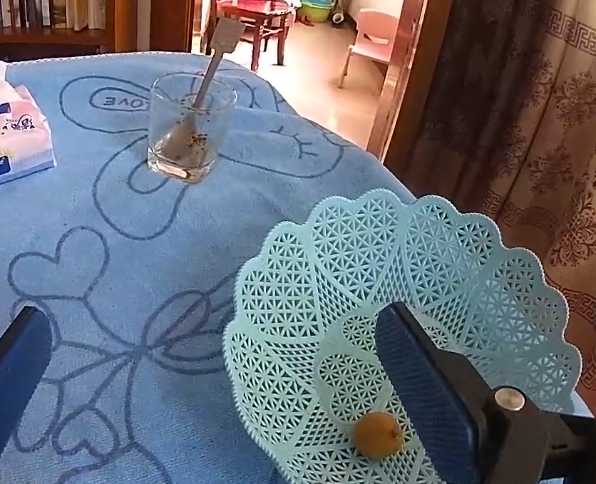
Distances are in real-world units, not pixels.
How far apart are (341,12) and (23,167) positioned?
445.1 cm

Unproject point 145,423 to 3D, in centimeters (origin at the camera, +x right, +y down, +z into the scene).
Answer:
(-7.8, 10.1, 21.4)

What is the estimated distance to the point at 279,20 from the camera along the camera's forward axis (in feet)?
9.031

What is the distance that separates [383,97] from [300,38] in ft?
6.537

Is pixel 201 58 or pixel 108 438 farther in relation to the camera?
pixel 201 58

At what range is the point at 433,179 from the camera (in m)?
1.124

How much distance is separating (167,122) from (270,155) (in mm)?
111

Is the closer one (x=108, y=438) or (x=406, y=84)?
(x=108, y=438)

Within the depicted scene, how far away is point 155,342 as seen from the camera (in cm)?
25.2

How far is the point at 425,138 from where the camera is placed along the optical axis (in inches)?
42.54

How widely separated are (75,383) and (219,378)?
83mm

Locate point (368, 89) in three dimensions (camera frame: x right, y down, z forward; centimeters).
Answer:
(49.6, -98.9, 276.9)

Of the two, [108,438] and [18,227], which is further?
[18,227]

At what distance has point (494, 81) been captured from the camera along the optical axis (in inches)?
36.54

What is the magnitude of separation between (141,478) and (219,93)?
31.1cm

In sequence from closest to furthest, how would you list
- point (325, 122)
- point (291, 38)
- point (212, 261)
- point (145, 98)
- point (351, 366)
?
point (351, 366) < point (212, 261) < point (145, 98) < point (325, 122) < point (291, 38)

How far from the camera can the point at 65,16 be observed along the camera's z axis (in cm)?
101.9

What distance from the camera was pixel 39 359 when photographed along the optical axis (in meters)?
0.094

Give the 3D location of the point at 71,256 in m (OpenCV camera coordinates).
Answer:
(-0.155, 0.013, 0.274)

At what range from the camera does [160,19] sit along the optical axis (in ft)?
3.987

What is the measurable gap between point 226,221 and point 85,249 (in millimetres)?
111

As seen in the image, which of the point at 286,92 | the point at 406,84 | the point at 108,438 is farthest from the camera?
the point at 286,92

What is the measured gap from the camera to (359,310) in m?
0.297
